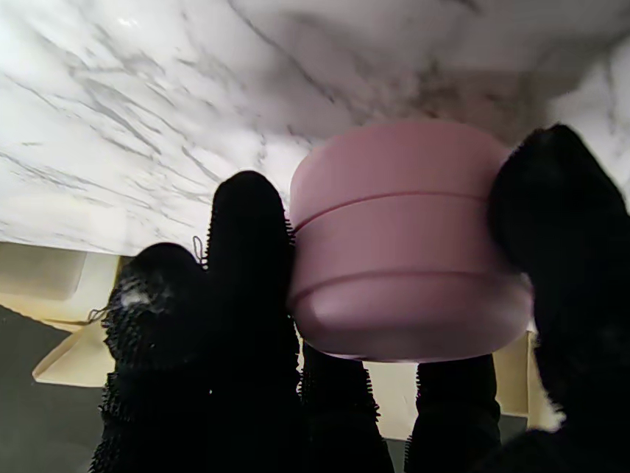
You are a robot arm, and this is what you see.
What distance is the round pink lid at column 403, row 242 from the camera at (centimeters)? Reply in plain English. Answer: 8.3 cm, roughly.
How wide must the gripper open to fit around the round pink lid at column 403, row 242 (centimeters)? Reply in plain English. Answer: I'd say 4.5 cm.
